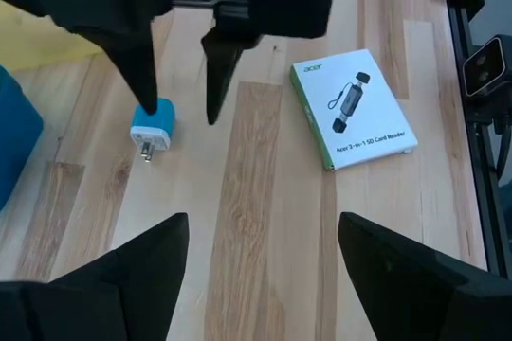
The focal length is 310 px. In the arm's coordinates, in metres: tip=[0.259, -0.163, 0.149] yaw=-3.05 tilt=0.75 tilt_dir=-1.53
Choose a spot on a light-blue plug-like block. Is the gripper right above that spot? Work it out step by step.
Light-blue plug-like block: pixel (153, 127)
Where the gripper would land: (241, 271)
Error right in the image ≈ -0.079 m
Error up in the image ≈ 0.119 m
Image right, in the arm's axes = (cos(yaw), sin(yaw)) = (cos(-3.05), sin(-3.05)) = (-0.996, -0.091)
Image up, in the arm's axes = (-sin(yaw), cos(yaw)) = (0.091, -0.996)
Move = error right × image right + error up × image up = -0.079 × (-0.996, -0.091) + 0.119 × (0.091, -0.996) = (0.090, -0.111) m
Target = tip + move = (0.259, -0.163) + (0.090, -0.111) = (0.349, -0.274) m
Distance to move = √(0.090² + (-0.111)²) = 0.143 m
Lined up (within 0.02 m)? 0.143 ≥ 0.02, so no
